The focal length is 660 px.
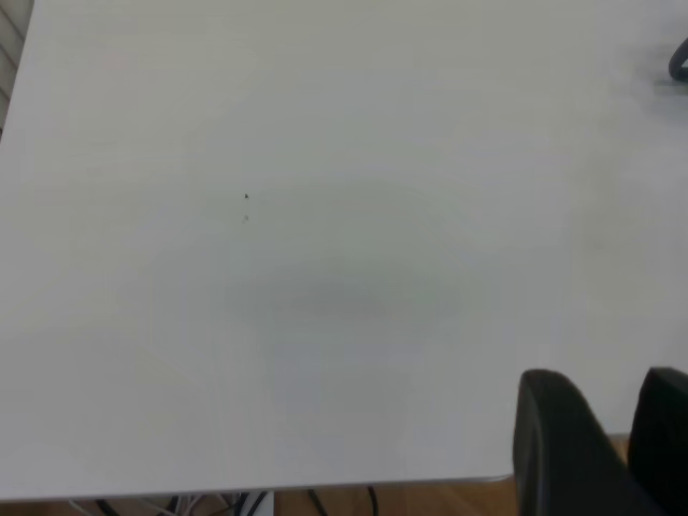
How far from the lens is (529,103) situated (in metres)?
0.574

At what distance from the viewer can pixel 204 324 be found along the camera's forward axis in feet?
1.607

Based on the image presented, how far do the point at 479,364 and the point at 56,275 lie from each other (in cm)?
32.7

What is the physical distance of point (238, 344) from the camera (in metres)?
0.483

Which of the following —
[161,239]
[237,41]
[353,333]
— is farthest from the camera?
[237,41]

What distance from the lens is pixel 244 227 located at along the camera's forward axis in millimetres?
525

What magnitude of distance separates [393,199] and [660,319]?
21.8 cm

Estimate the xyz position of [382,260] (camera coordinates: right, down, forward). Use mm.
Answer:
(24, -4, 510)

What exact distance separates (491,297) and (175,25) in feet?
1.267

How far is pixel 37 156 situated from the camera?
1.829 ft

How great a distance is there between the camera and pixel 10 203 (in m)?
0.538

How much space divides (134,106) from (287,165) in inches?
5.85

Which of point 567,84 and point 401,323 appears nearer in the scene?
point 401,323

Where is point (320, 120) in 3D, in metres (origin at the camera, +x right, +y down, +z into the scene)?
(-0.026, -0.126, 0.570)

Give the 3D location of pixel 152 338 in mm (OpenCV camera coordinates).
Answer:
(-146, 53, 486)

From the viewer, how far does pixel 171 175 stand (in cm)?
54.7

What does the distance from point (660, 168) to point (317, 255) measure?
0.289 metres

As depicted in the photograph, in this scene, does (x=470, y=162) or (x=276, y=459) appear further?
(x=470, y=162)

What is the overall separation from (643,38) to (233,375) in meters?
0.470

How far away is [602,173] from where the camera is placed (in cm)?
54.2

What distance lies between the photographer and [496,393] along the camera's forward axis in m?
0.464

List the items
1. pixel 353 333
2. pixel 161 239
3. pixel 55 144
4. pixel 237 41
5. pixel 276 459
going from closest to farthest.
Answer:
pixel 276 459
pixel 353 333
pixel 161 239
pixel 55 144
pixel 237 41
